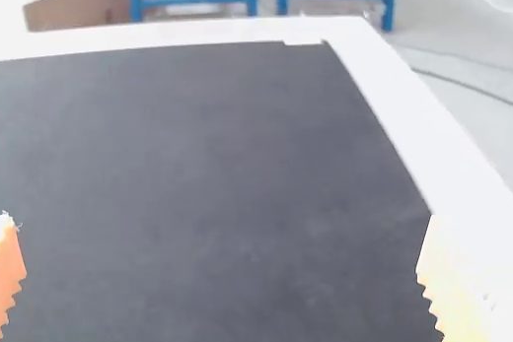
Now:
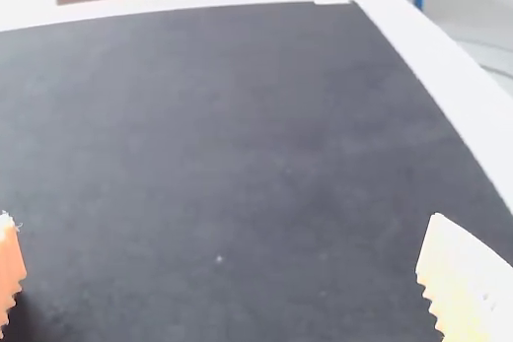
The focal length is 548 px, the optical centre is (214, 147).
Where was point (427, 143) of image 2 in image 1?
[398, 226]
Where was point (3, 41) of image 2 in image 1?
out of view
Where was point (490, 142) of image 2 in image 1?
[462, 222]
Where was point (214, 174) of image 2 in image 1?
[181, 264]
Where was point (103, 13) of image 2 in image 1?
[67, 47]
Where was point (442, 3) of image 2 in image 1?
[413, 12]
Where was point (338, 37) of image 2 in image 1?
[310, 89]
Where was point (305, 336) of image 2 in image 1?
out of view
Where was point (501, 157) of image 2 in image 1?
[473, 240]
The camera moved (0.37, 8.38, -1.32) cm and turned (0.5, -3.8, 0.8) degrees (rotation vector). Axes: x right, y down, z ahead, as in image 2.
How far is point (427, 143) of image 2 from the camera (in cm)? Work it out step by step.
In image 1: (398, 226)
Lens distortion: too large to triangulate
Depth ~ 50.4 cm
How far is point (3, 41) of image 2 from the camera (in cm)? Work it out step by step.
In image 1: out of view, so can't triangulate
Depth ~ 90.4 cm
